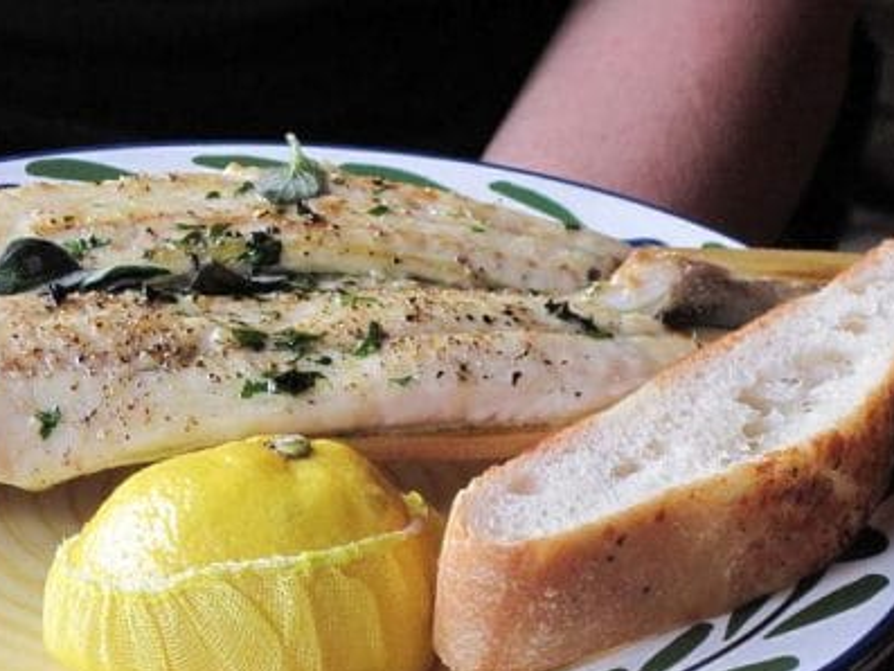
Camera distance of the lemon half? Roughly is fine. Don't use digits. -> Fifty-four centimetres
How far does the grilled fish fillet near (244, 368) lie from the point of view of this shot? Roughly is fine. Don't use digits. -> Sixty centimetres
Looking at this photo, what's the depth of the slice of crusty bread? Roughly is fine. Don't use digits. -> Fifty-seven centimetres
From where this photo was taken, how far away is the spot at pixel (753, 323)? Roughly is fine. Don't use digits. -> Sixty-two centimetres
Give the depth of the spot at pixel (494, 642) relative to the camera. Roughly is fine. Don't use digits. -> Fifty-five centimetres
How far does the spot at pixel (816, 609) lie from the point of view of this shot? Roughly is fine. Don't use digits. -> Fifty-six centimetres
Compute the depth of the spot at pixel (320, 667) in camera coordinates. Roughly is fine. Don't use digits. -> Fifty-four centimetres
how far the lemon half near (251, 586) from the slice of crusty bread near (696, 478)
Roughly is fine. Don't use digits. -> Nine centimetres
